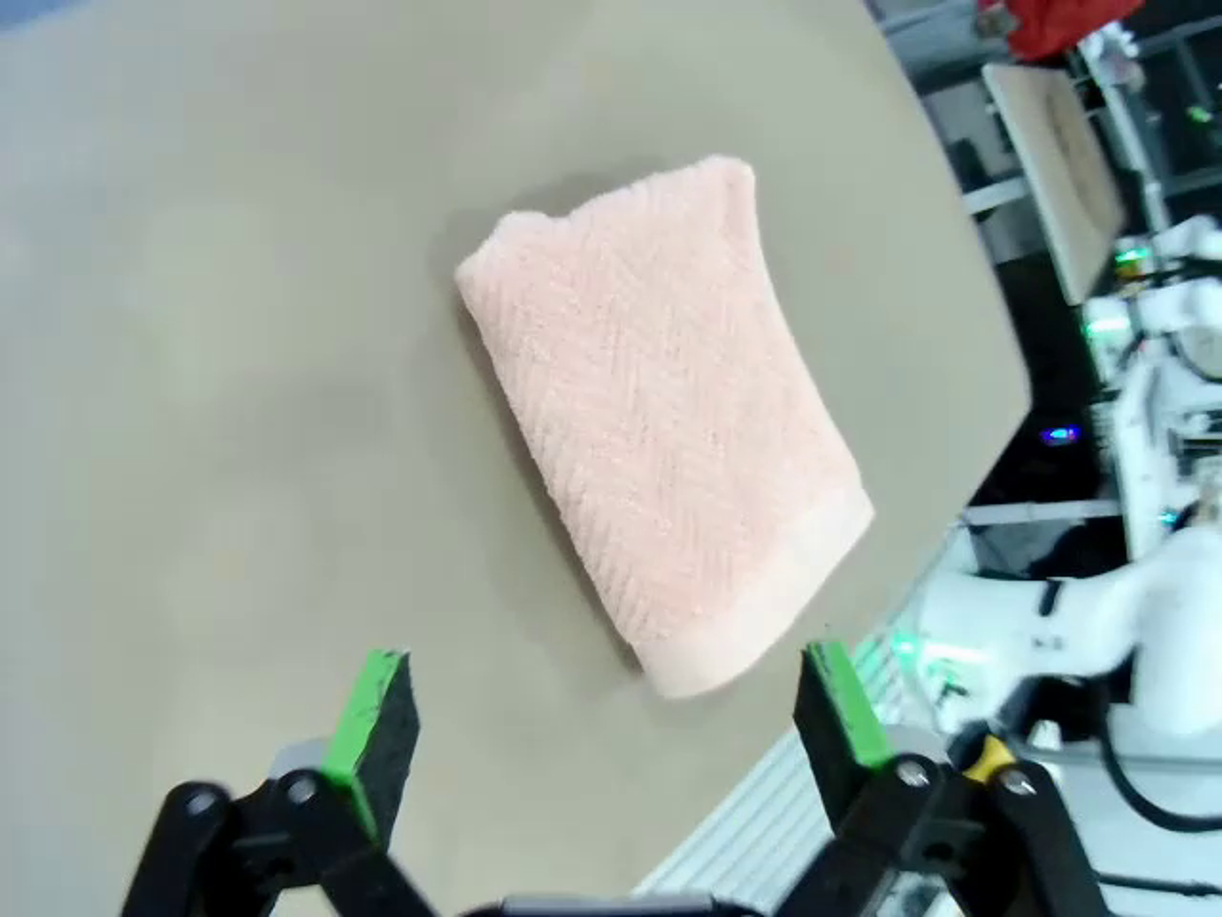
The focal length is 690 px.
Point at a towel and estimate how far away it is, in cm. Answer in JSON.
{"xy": [659, 411], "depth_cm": 34.2}
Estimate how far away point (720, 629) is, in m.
0.348
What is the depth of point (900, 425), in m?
0.571
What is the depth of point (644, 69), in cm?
44.7
